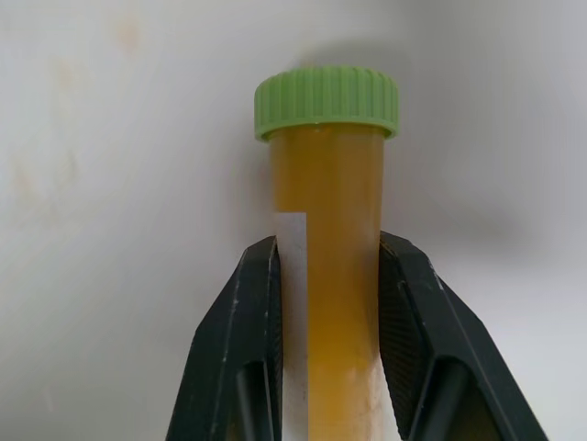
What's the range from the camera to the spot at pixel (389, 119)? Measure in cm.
7.6

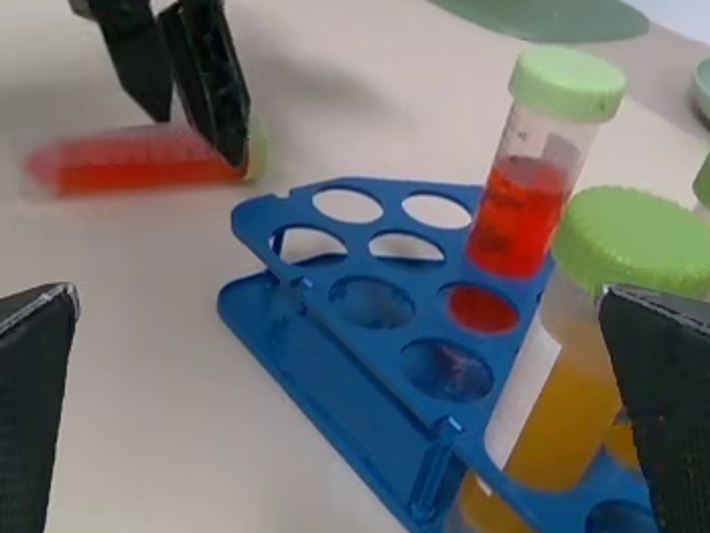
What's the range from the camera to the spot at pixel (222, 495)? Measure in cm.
24.6

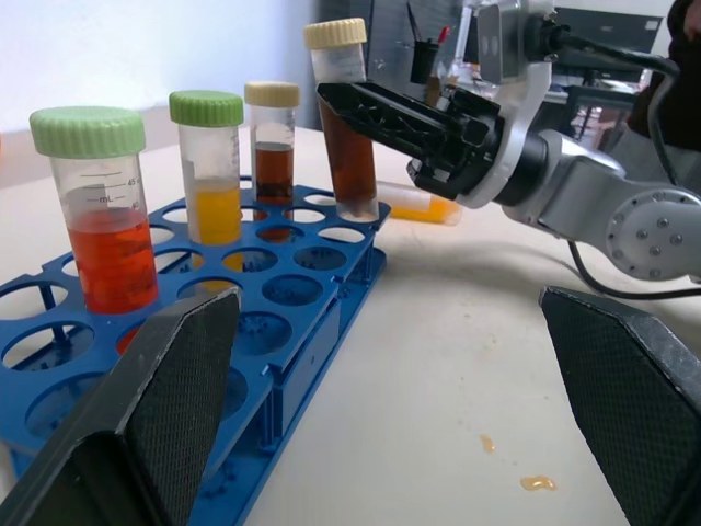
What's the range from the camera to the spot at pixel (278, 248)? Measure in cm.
24.0

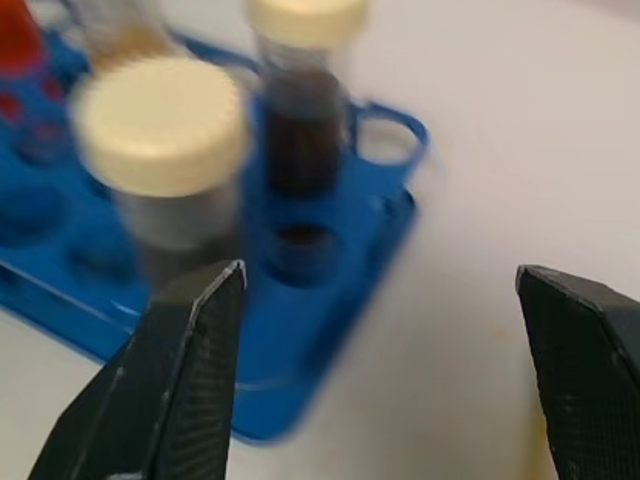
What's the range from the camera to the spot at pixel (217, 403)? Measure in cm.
8.0

